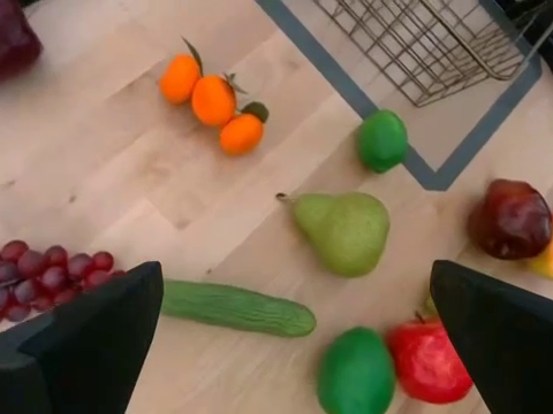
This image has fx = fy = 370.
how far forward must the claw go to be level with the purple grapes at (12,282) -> 13.8 centimetres
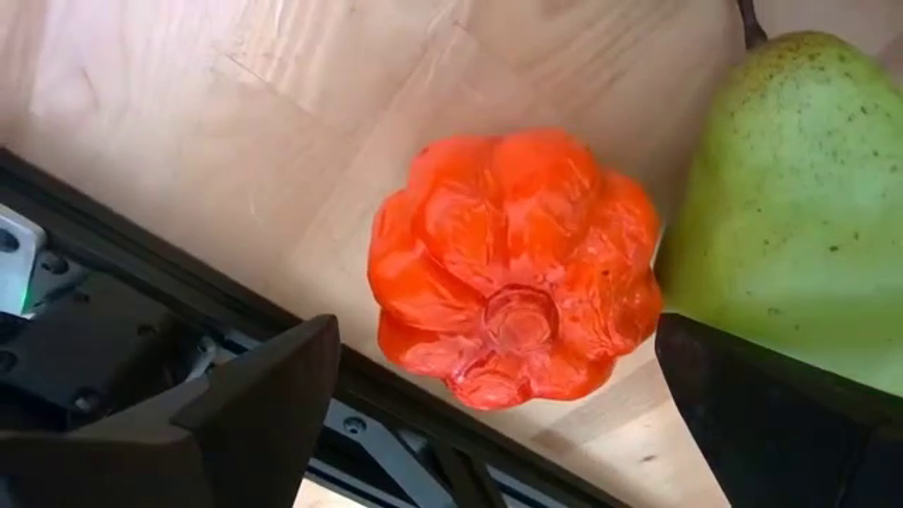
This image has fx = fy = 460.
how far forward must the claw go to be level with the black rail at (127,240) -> 5.6 centimetres
